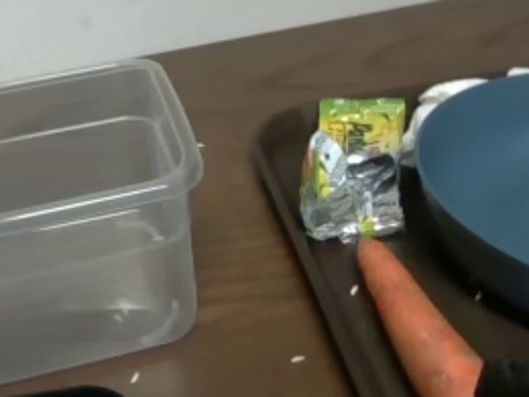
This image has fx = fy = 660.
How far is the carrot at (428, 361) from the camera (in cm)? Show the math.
Actual span: about 2.5 cm
Endpoints: (408, 373), (463, 342)
Span in pixels = sqrt((463 - 408)^2 + (373 - 342)^2) = 63 px
Distance = focal length * actual span / span in pixels = 660 * 2.5 / 63 = 26.2 cm
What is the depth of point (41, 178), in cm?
38.7
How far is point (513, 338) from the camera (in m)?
0.292
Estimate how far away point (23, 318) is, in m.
0.291
